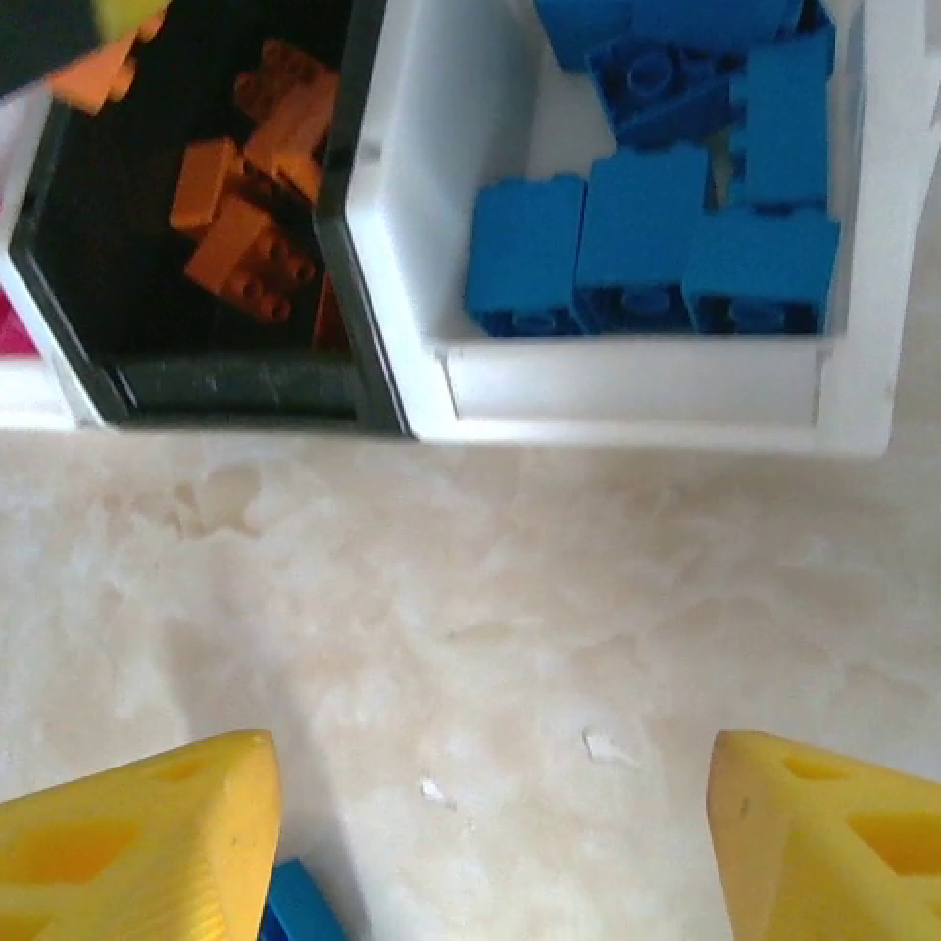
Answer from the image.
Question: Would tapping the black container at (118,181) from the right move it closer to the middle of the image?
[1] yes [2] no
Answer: 2

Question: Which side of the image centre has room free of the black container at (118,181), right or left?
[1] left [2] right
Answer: 2

